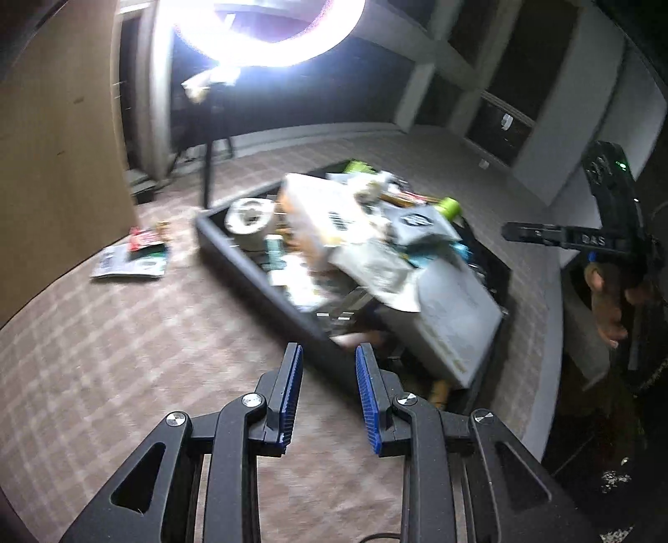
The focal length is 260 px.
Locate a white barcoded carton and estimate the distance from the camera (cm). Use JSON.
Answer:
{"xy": [326, 209], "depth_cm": 25.5}

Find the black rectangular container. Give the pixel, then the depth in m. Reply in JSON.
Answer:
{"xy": [234, 251], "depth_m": 0.241}

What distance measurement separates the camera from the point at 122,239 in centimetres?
26.9

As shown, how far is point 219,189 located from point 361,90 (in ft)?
1.886

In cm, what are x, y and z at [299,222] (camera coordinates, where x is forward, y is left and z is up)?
(25.9, 3.2, 6.3)

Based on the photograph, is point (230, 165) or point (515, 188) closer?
point (230, 165)

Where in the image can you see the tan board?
(54, 167)

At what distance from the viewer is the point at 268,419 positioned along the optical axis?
0.226ft

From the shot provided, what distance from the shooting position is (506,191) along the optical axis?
83.3cm

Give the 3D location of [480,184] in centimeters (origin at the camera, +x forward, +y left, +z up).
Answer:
(73.5, -52.2, 34.1)

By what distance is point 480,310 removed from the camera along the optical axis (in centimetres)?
25.6

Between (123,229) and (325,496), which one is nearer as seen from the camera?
(325,496)

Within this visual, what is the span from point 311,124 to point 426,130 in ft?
2.368

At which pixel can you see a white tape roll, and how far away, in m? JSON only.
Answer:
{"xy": [249, 215], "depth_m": 0.279}

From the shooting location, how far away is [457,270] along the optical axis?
264 millimetres

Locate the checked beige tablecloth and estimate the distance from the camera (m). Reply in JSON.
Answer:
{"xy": [125, 355], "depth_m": 0.188}

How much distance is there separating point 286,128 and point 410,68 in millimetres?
581

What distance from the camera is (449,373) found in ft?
0.719

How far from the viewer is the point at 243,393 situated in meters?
0.205

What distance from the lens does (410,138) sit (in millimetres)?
832

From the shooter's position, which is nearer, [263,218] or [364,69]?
[263,218]

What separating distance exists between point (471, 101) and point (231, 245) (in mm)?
1662
